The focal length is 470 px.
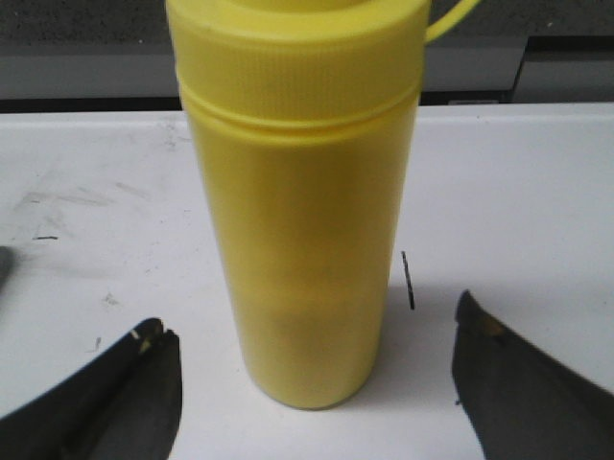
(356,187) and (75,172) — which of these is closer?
(356,187)

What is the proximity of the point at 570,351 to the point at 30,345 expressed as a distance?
256mm

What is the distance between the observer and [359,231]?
132mm

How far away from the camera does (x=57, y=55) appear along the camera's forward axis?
1.126ft

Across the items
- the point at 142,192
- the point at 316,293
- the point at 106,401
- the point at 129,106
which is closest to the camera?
the point at 106,401

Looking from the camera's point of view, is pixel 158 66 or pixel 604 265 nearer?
pixel 604 265

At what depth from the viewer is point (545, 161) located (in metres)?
0.32

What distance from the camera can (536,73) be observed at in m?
0.36

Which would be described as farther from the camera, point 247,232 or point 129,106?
point 129,106

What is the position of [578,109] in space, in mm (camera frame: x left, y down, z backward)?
(-205, -82, -358)

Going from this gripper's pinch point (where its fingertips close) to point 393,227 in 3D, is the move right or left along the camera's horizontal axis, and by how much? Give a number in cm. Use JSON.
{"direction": "right", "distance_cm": 2.6}

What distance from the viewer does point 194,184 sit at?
31.1cm

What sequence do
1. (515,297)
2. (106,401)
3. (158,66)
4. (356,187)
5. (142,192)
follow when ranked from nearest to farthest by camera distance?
(106,401)
(356,187)
(515,297)
(142,192)
(158,66)

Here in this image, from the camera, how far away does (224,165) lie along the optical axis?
11.6 cm

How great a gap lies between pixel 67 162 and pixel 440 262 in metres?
0.26

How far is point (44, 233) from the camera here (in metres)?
0.28

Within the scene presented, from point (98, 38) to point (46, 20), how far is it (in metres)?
0.03

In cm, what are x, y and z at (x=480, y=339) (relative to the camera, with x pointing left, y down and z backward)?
(-3.6, 2.5, -9.7)

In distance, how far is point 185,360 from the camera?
0.728 feet

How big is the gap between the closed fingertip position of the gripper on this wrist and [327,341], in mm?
56

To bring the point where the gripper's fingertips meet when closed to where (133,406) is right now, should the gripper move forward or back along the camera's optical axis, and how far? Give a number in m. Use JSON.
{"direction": "back", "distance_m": 0.027}

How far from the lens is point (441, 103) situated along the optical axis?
376mm

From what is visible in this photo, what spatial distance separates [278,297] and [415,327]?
0.11 m

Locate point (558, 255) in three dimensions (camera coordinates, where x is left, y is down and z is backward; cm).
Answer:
(-14.0, 2.0, -26.2)

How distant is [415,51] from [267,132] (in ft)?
0.13

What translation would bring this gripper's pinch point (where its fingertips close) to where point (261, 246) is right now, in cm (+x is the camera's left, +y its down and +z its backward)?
(1.5, -2.4, -1.7)

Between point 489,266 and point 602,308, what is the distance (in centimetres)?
5.5
